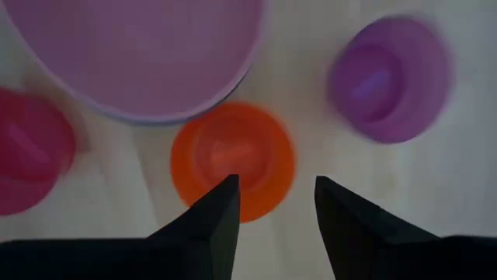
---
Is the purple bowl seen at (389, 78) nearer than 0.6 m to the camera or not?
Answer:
yep
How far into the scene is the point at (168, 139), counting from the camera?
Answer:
I'd estimate 0.271 m.
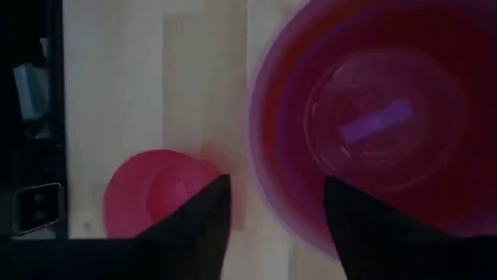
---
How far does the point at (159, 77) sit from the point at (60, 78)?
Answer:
Best guess: 0.119 m.
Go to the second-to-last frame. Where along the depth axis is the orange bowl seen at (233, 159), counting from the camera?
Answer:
Its depth is about 0.281 m.
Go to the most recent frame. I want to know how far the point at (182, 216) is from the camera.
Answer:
The camera is 0.070 m from the point at (182, 216).
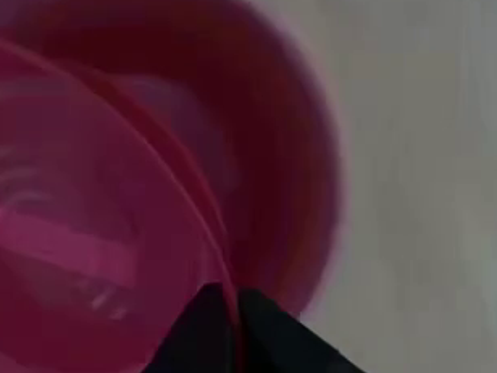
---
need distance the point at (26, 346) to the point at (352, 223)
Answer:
Somewhere around 0.195 m.
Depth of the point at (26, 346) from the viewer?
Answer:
Looks like 0.134 m.
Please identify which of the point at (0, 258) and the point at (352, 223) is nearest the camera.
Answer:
The point at (0, 258), I think.
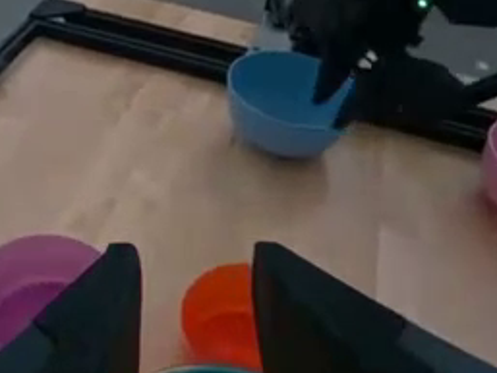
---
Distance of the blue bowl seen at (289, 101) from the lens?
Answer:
Maybe 0.756 m.
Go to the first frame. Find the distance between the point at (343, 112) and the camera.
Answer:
It's roughly 0.281 m from the lens.
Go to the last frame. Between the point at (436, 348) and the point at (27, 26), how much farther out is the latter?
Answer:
The point at (27, 26) is farther by 0.726 m.
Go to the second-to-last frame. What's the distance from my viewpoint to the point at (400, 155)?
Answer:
It's 0.296 m away.
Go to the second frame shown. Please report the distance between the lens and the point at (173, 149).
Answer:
Around 0.255 m.
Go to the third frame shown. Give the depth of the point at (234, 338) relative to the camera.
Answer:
0.085 m or so.
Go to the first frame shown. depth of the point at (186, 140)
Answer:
Maybe 0.268 m.
